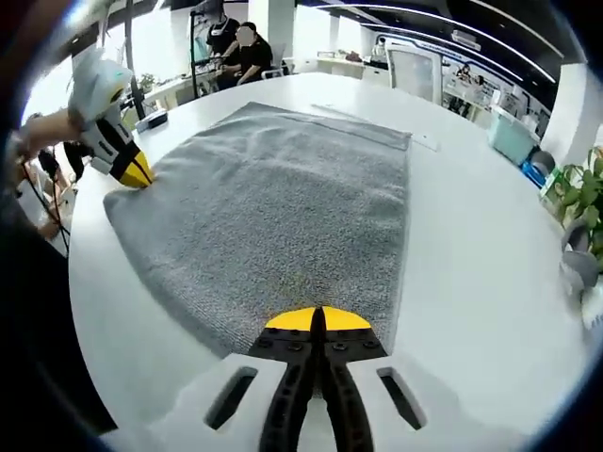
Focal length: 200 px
**Looking at this photo, what's the depth of the towel at pixel (283, 207)? Give it in centimetres. Reply in plain English.**
17.7 cm from the camera.

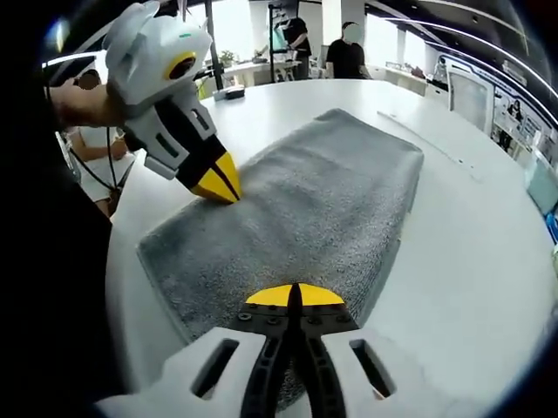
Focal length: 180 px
**Looking at this photo, what's the depth of the point at (336, 305)? Give it in centimetres. Reply in plain English.**
8.1 cm from the camera.

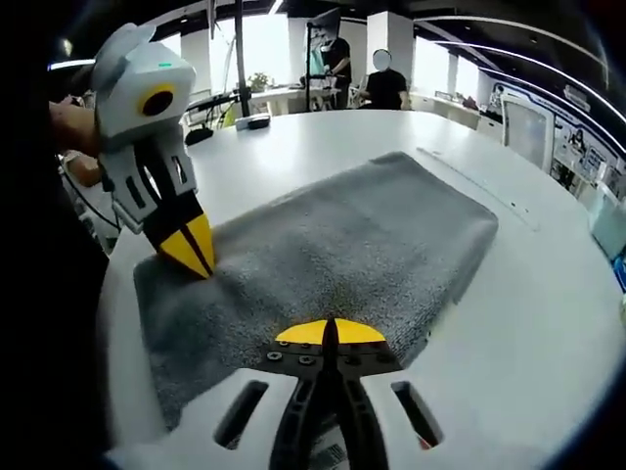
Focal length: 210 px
**Looking at this photo, what's the depth of the point at (496, 235)? Give it in centimetres. Reply in plain English.**
18.6 cm from the camera.

